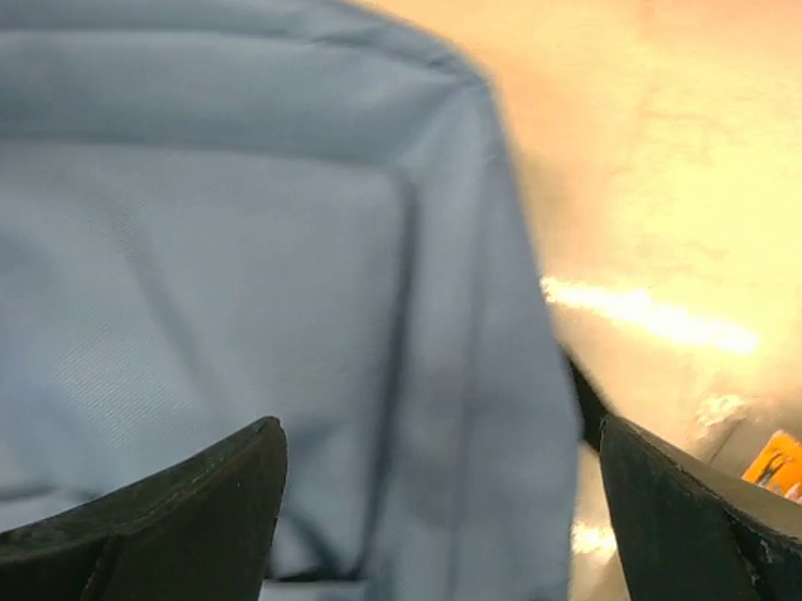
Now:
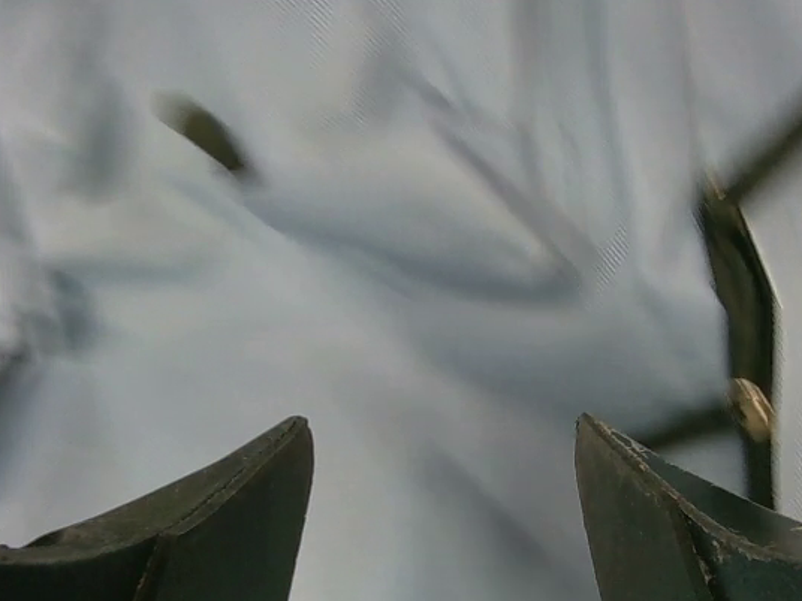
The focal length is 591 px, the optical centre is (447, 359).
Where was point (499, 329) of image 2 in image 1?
hidden
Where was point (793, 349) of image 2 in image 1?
hidden
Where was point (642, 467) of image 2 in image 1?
on the gripper
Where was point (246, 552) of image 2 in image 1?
on the gripper
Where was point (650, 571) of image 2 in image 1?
on the gripper
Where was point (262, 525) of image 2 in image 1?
on the gripper
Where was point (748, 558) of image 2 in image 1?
on the gripper
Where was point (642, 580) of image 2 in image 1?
on the gripper
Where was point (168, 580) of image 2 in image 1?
on the gripper
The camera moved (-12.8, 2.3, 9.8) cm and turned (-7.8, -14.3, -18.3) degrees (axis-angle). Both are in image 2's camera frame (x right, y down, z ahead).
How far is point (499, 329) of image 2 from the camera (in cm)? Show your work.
In image 1: hidden, so can't triangulate
Estimated depth ≈ 18.9 cm
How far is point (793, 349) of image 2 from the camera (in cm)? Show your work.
In image 1: hidden, so can't triangulate
Estimated depth ≈ 15.0 cm
